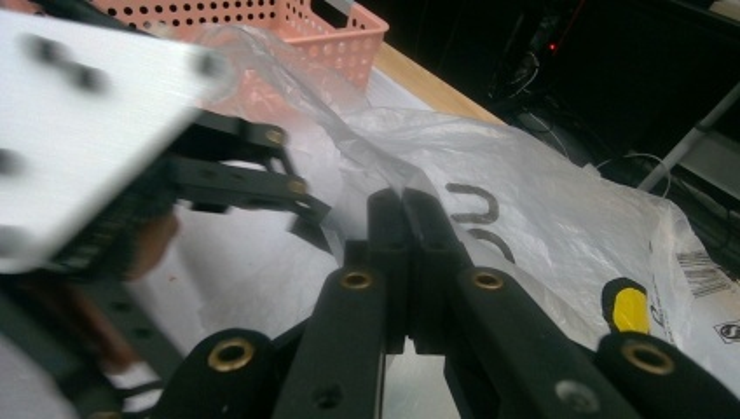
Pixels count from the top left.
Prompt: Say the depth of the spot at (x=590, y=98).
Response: about 1.65 m

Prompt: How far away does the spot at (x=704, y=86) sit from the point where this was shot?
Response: about 1.22 m

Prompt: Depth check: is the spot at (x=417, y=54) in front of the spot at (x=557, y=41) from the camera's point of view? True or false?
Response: true

